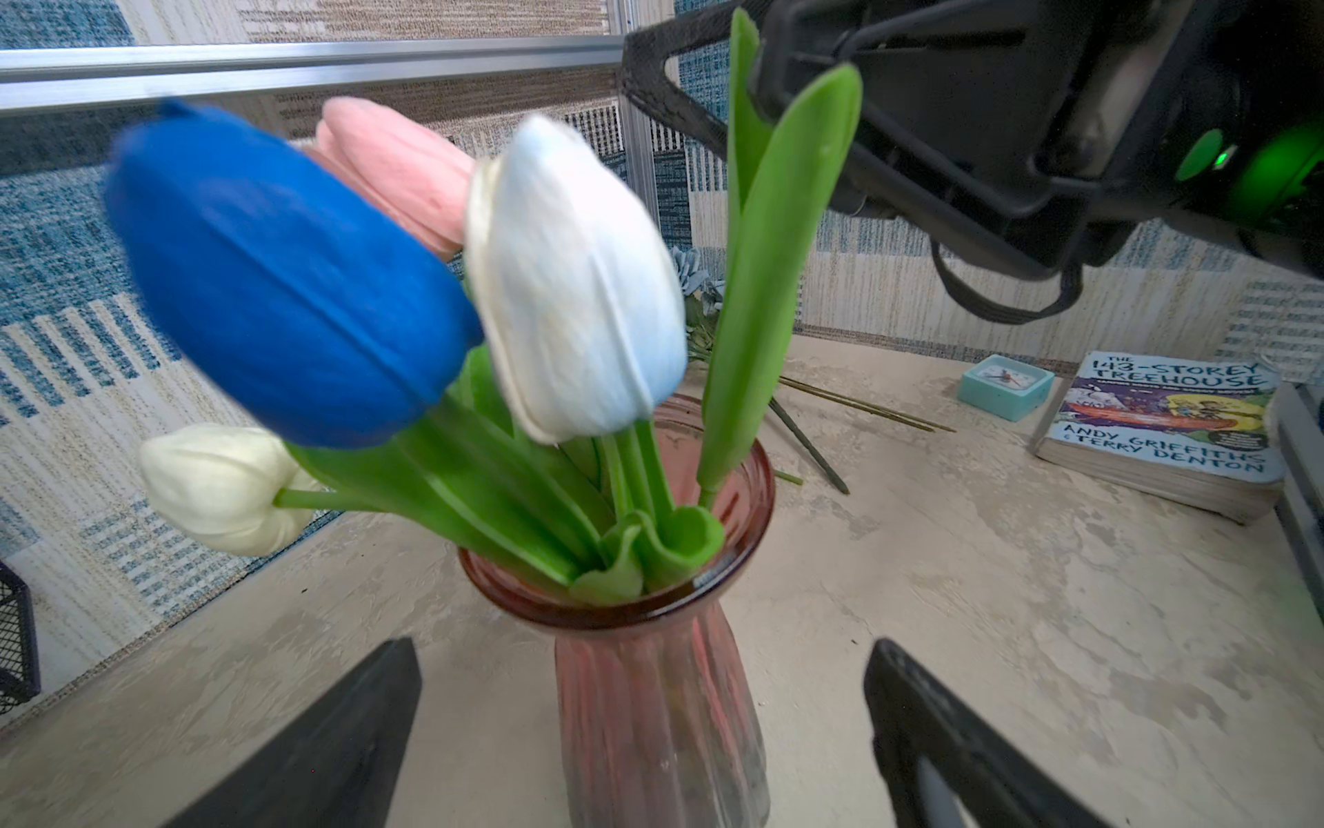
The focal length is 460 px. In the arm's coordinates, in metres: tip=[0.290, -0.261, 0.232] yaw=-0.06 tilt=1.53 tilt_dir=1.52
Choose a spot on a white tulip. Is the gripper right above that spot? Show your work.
White tulip: at (567, 260)
Going straight down, the gripper lands at: (632, 667)
Gap right in the image ~ 0.004 m
Gap up in the image ~ 0.003 m
Image right, in the arm's axes = (cos(yaw), sin(yaw)) = (cos(-0.06), sin(-0.06)) = (0.998, -0.060)
Image up, in the arm's axes = (-sin(yaw), cos(yaw)) = (0.060, 0.998)
Move = gap right * image right + gap up * image up = 0.004 * (0.998, -0.060) + 0.003 * (0.060, 0.998) = (0.004, 0.003) m
Target = tip + move = (0.290, -0.261) + (0.004, 0.003) = (0.294, -0.258) m
Length of the move = sqrt(0.004**2 + 0.003**2) = 0.005 m
Lined up (within 0.02 m)? 0.005 < 0.02, so yes
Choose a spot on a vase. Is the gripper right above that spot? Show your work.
Vase: at (664, 763)
Going straight down, the gripper lands at: (632, 667)
Gap right in the image ~ -0.004 m
Gap up in the image ~ 0.031 m, ignoring height (the point only appears below the landing spot because of the viewpoint)
Image right, in the arm's axes = (cos(yaw), sin(yaw)) = (cos(-0.06), sin(-0.06)) = (0.998, -0.060)
Image up, in the arm's axes = (-sin(yaw), cos(yaw)) = (0.060, 0.998)
Move = gap right * image right + gap up * image up = -0.004 * (0.998, -0.060) + 0.031 * (0.060, 0.998) = (-0.002, 0.031) m
Target = tip + move = (0.290, -0.261) + (-0.002, 0.031) = (0.288, -0.230) m
Length of the move = sqrt((-0.002)**2 + 0.031**2) = 0.031 m
Lined up (within 0.02 m)? 0.031 >= 0.02, so no
